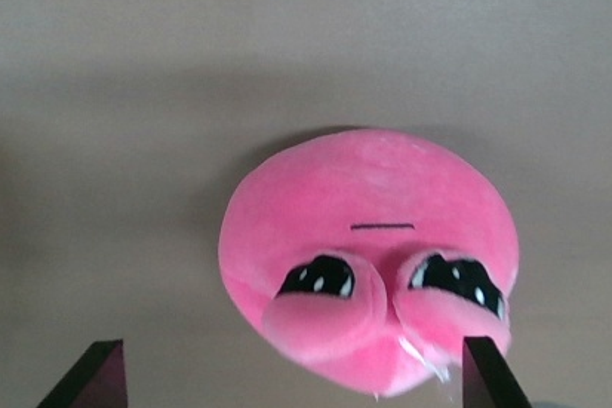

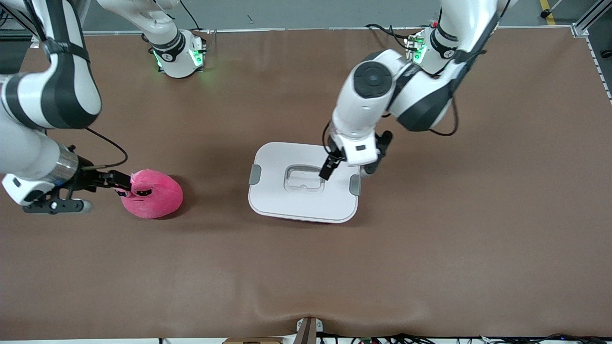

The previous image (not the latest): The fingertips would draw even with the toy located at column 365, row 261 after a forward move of 12.6 centimetres.
